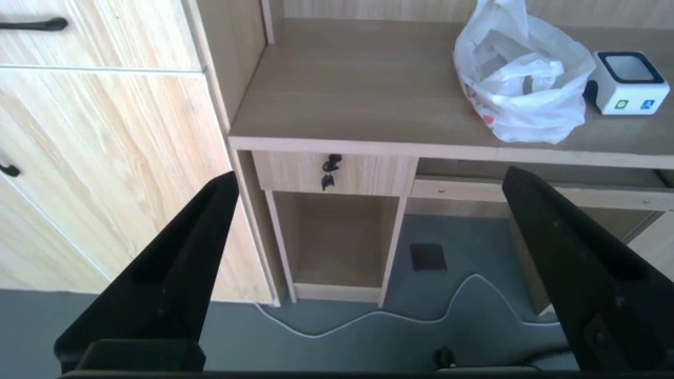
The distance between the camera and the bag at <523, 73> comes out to 19.3 in.
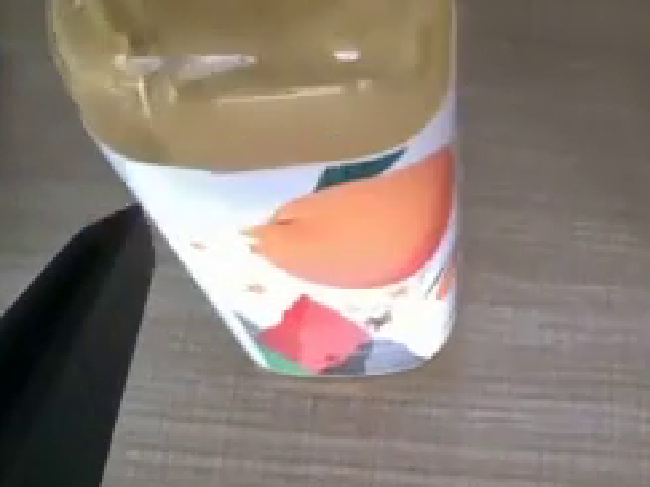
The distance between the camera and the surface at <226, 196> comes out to 5.6 in.
